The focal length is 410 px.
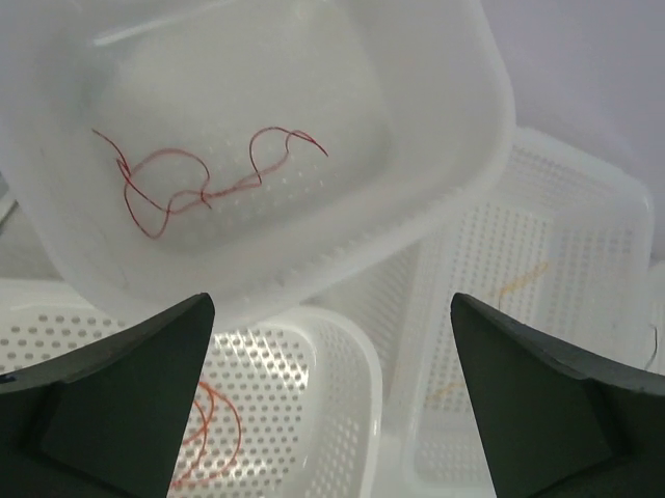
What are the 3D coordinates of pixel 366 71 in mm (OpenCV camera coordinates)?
(43, -200, 426)

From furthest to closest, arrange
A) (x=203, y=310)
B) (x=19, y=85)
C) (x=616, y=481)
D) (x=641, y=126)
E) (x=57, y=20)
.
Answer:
(x=641, y=126) → (x=57, y=20) → (x=19, y=85) → (x=203, y=310) → (x=616, y=481)

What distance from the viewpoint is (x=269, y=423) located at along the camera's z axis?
0.407 m

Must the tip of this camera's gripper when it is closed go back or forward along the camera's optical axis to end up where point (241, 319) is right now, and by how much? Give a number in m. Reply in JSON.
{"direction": "forward", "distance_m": 0.104}

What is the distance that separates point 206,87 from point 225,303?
235mm

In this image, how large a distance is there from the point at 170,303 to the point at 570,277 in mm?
471

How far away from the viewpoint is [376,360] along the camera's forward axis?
0.352 meters

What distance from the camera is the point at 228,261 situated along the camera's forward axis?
0.368 meters

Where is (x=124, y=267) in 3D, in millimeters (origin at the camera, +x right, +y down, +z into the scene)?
(-131, 5, 265)

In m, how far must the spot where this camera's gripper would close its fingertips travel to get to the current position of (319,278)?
0.121

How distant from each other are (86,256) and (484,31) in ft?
1.089

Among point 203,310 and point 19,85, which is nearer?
point 203,310

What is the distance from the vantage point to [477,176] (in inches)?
12.37

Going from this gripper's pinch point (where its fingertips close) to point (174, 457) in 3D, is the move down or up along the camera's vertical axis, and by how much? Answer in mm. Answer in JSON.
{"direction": "down", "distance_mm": 39}

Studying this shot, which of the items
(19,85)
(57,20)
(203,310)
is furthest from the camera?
(57,20)

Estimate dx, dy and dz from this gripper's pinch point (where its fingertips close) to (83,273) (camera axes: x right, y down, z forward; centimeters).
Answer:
(-13.4, -0.9, 7.8)

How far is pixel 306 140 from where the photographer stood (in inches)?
16.26

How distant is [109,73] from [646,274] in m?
0.582

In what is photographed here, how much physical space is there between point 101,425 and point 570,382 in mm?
90

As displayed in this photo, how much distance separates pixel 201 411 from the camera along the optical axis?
383mm

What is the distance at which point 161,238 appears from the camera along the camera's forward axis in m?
0.365

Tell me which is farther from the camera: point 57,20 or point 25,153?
point 57,20

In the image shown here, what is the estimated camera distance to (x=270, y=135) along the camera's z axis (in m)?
0.402

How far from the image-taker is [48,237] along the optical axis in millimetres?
224

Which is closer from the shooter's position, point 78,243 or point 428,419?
point 78,243

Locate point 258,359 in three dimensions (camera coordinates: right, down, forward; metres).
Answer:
(-0.067, 0.099, 0.402)

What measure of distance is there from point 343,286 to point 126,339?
34.1 centimetres
